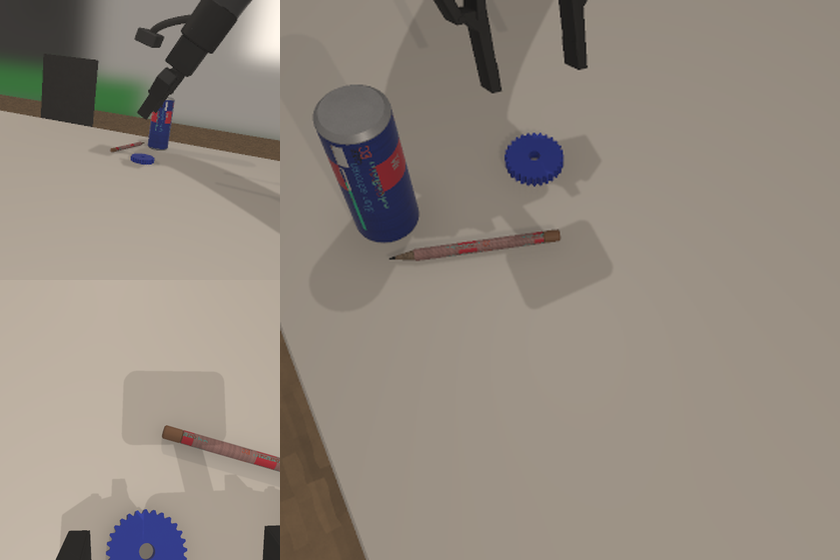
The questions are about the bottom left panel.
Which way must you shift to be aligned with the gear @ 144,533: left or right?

left

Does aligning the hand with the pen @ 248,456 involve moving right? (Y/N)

Y

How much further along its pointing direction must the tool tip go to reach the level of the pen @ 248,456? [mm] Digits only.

119

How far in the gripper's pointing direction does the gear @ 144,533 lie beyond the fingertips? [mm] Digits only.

88

